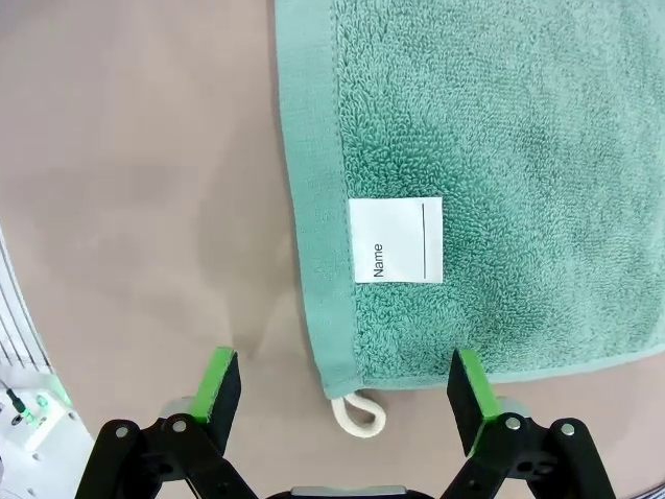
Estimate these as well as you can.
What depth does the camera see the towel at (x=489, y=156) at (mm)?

Looks like 118 mm.

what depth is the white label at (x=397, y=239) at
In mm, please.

Roughly 130 mm.

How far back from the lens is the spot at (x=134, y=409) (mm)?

Roughly 170 mm from the viewpoint.

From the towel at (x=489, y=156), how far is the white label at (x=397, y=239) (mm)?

Looks like 43 mm.

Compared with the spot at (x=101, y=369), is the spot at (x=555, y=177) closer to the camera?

yes

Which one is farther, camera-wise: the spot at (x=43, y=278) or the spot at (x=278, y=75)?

Looks like the spot at (x=43, y=278).

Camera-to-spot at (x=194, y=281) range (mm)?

Looks like 138 mm.

